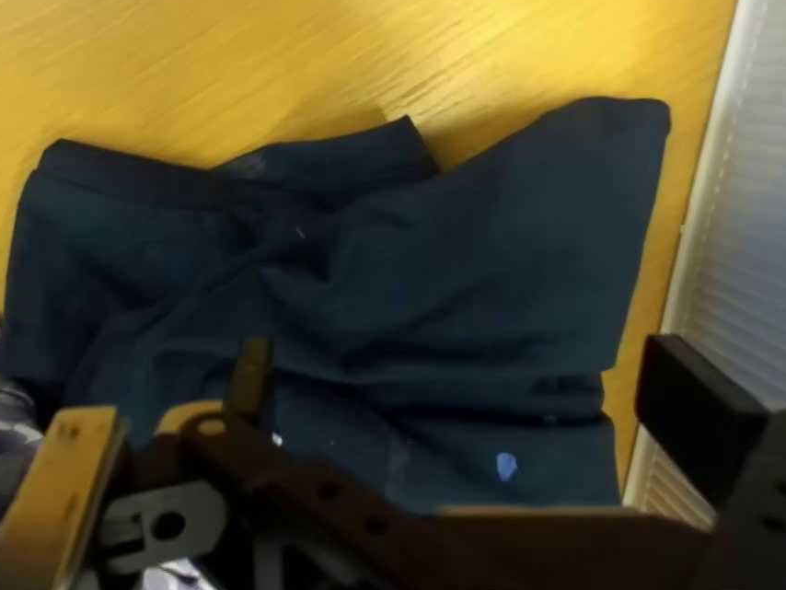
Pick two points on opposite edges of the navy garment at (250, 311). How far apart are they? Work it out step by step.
Actual size ≈ 20.8 cm
Edges: (4, 319), (631, 301)
Size in pixels = √((631 − 4)² + (319 − 301)²) = 627 px
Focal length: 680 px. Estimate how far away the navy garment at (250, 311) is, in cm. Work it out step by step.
Distance from the camera = focal length × actual size / size in pixels = 680 × 20.8 / 627 = 22.6 cm
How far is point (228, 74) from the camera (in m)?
0.221
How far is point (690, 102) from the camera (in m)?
0.246
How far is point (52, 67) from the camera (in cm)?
21.4
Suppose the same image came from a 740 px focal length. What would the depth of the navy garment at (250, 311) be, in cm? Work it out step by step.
Distance from the camera = focal length × actual size / size in pixels = 740 × 20.8 / 627 = 24.5 cm
